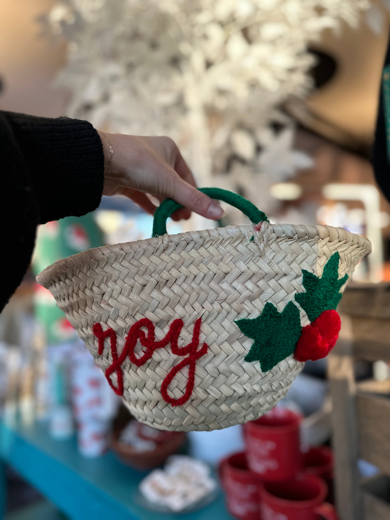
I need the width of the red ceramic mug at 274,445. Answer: Somewhere near 11.2 centimetres.
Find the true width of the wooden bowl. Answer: Around 12.7 centimetres across.
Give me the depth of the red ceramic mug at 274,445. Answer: The camera is 82.8 centimetres from the red ceramic mug at 274,445.
